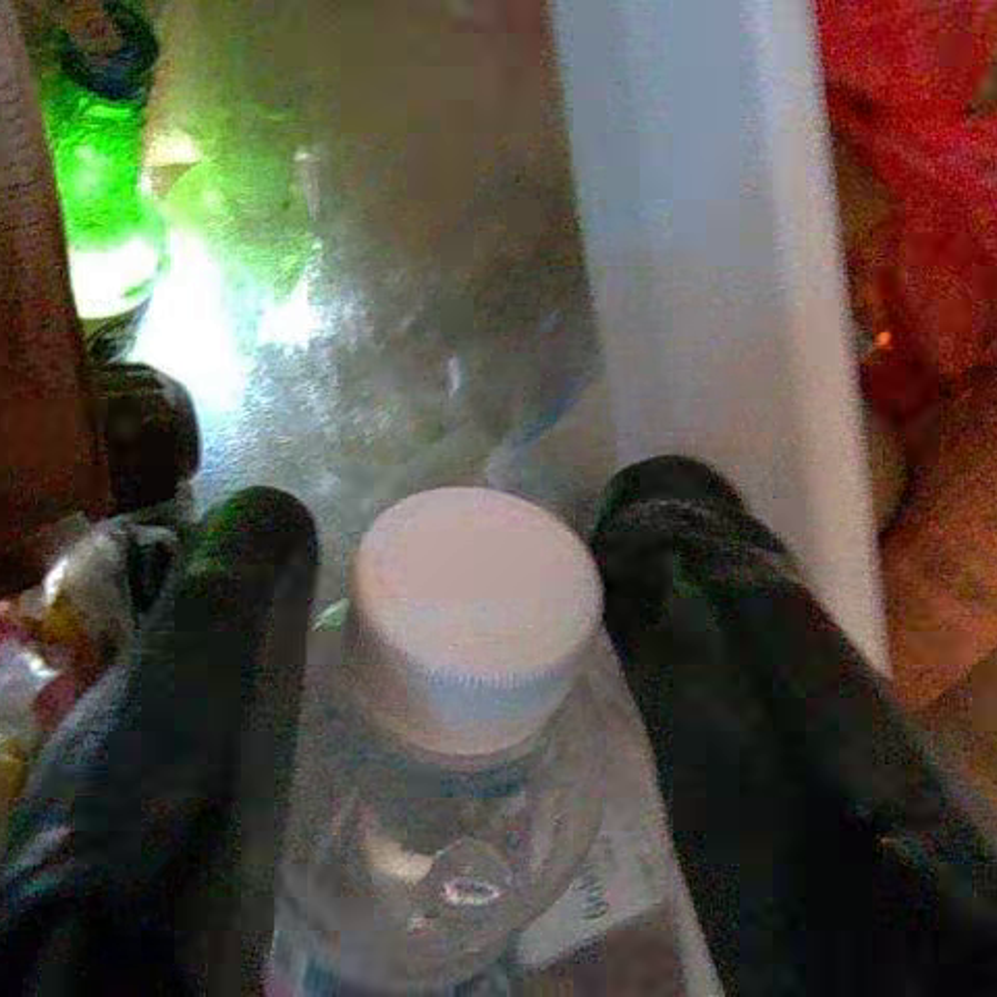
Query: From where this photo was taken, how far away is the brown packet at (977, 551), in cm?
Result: 22.7cm
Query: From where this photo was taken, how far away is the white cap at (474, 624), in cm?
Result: 8.7cm
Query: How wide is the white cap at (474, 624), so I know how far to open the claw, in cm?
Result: 2.5cm
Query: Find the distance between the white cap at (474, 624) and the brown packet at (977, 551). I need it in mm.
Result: 201mm
